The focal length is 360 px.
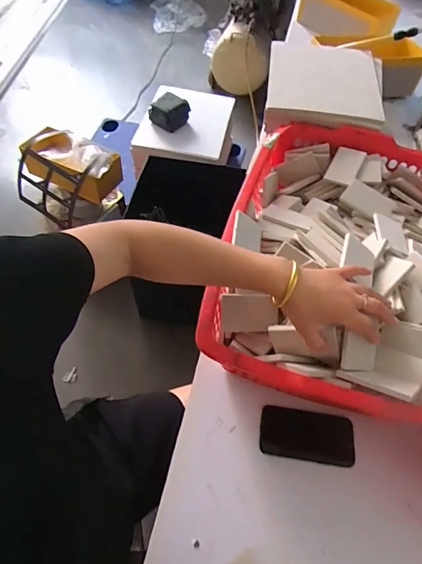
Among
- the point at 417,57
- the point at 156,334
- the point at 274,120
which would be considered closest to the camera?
the point at 274,120

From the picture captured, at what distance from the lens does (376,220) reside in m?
0.616

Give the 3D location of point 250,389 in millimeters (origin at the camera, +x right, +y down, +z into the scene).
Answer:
(66, 181, 611)

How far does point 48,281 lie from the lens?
0.369 metres

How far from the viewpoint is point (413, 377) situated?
0.470 meters

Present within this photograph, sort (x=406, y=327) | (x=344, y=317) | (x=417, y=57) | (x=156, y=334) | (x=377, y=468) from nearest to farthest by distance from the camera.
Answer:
(x=344, y=317) < (x=406, y=327) < (x=377, y=468) < (x=417, y=57) < (x=156, y=334)

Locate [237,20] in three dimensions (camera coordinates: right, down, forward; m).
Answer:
(0.142, -1.411, 1.959)

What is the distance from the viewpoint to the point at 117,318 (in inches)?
60.94

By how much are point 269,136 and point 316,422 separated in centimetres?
52.4

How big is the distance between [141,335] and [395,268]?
1191mm

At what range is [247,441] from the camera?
1.893 feet

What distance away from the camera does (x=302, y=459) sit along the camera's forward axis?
0.564m

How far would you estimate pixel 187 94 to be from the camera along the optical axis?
1.660 meters

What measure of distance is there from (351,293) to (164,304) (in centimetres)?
109.7

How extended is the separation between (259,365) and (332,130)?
522mm

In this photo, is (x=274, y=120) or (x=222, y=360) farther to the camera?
(x=274, y=120)

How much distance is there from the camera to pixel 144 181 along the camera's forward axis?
122.2cm

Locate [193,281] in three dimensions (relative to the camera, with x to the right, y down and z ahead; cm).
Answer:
(-2.3, 0.0, 46.5)

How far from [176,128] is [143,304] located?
74.9 centimetres

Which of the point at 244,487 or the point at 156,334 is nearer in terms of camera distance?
the point at 244,487

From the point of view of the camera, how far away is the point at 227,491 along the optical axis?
0.540 m

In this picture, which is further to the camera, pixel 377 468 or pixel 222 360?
pixel 377 468

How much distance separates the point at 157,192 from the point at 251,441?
88.6 cm
